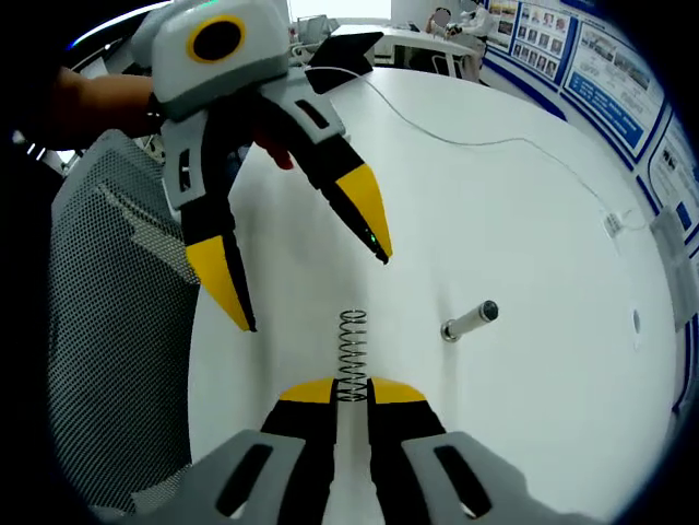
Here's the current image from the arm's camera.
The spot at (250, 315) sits 0.102 m from the camera.
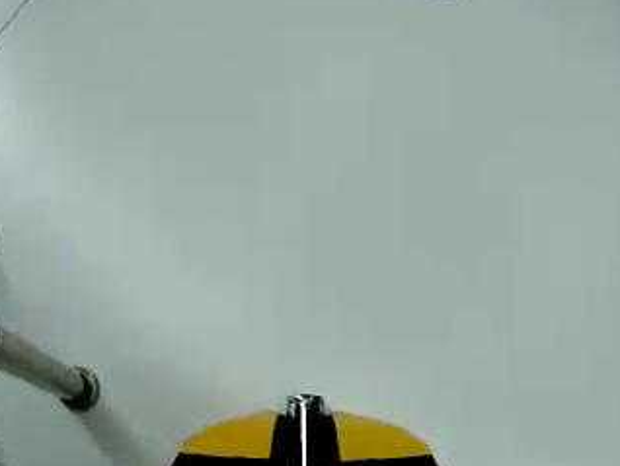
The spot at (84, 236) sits 0.162 m from the camera.
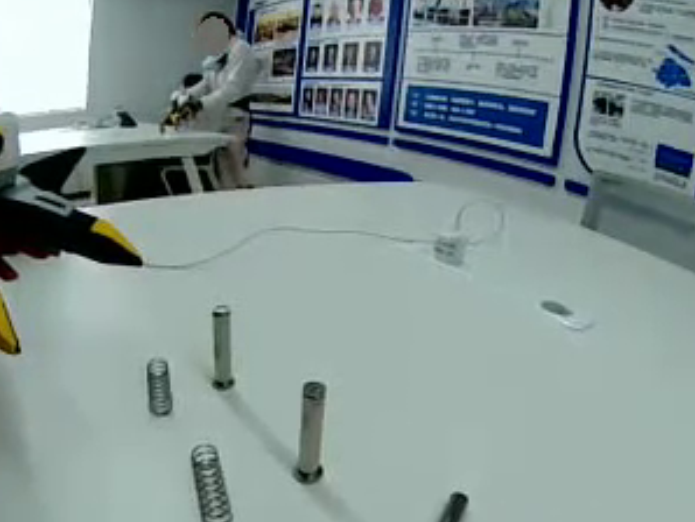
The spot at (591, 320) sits 0.520 m from the camera.
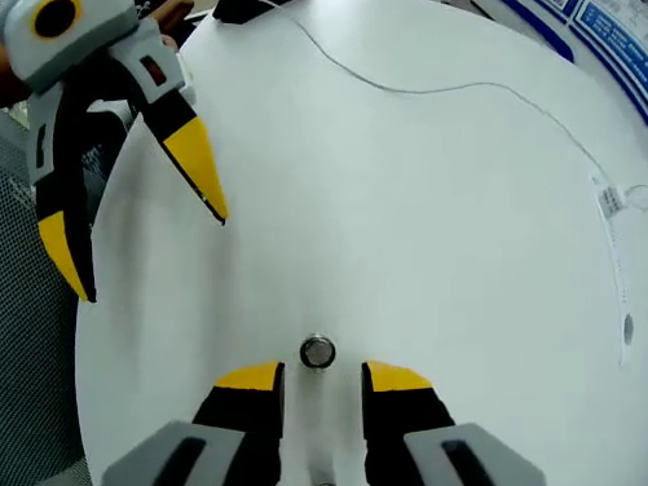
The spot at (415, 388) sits 0.075 m from the camera.
